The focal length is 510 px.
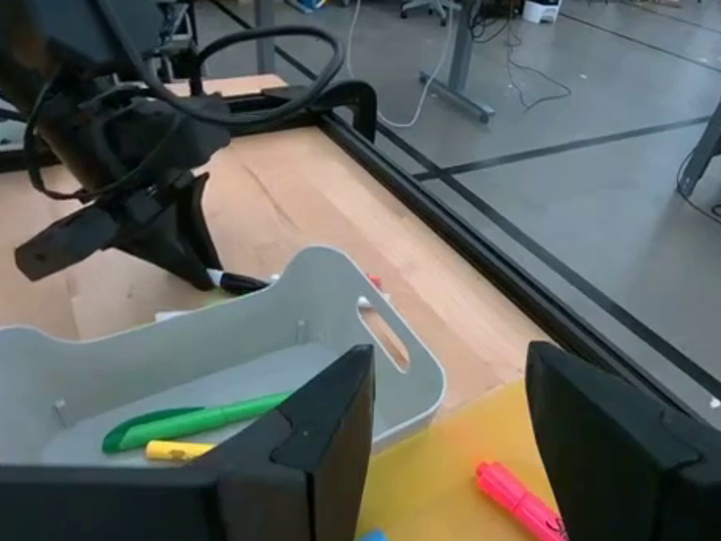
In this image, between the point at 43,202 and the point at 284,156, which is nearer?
the point at 43,202

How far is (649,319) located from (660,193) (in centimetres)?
98.7

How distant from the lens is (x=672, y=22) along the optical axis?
4.92 m

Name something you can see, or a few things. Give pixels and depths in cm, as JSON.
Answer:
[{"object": "grey tray", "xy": [253, 344], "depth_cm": 33.6}, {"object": "yellow tray", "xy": [440, 461], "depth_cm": 25.7}]

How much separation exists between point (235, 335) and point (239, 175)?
257 mm

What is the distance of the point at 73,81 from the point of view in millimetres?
276

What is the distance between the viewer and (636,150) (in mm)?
2698

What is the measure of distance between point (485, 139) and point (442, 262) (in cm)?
240.5

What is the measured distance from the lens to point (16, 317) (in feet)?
1.20

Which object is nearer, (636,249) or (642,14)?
(636,249)

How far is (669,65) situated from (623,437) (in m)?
4.88

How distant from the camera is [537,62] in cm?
375.9

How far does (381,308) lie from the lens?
0.946 ft

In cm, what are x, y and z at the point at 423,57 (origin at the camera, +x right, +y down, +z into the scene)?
(44.9, -150.4, 359.8)

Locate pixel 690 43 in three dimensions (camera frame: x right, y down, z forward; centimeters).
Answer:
(297.8, -205.6, 440.3)

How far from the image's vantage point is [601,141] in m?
2.76

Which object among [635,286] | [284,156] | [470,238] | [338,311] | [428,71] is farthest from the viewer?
[428,71]

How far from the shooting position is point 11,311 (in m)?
0.37
